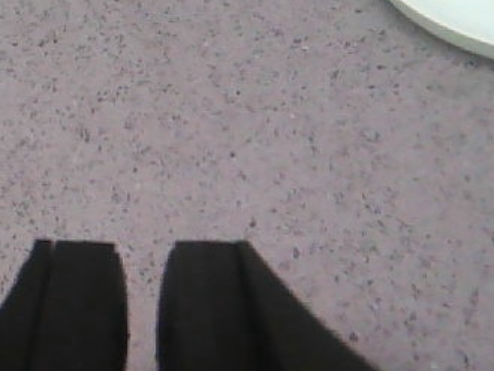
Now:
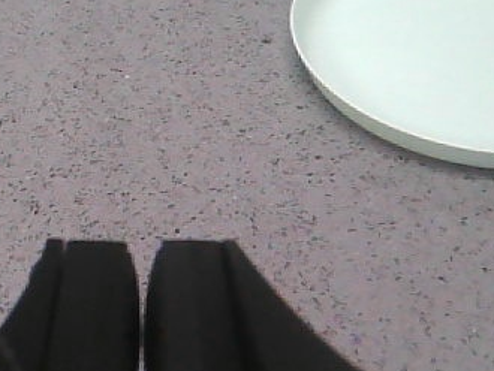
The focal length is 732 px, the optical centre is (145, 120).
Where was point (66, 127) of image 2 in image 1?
[110, 46]
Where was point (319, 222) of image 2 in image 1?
[382, 139]
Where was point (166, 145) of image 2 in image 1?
[217, 61]
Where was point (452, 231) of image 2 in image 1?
out of view
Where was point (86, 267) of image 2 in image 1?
on the gripper
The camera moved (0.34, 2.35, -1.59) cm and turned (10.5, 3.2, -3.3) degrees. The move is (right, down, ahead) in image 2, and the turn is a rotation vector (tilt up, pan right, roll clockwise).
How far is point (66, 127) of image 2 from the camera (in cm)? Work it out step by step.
In image 1: (110, 46)
Lens distortion: small
With the camera's turn undone = (110, 46) rotated by (-10.5, -3.2, 3.3) degrees = (69, 177)
Disparity in y = 177 - 127 = 50 px
Pixels from centre = 177 - 120 = 57 px
Depth = (focal length * move down - pixels from centre * move ahead) / disparity = (732 * 2.35 - 57 * (-1.59)) / 50 = (1720.2 - (-90.63)) / 50 = 1810.83 / 50 = 36.2 cm
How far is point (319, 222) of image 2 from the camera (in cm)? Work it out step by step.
In image 1: (382, 139)
Lens distortion: small
With the camera's turn undone = (382, 139) rotated by (-10.5, -3.2, 3.3) degrees = (337, 287)
Disparity in y = 287 - 222 = 65 px
Pixels from centre = 287 - 120 = 167 px
Depth = (focal length * move down - pixels from centre * move ahead) / disparity = (732 * 2.35 - 167 * (-1.59)) / 65 = (1720.2 - (-265.53)) / 65 = 1985.73 / 65 = 30.5 cm
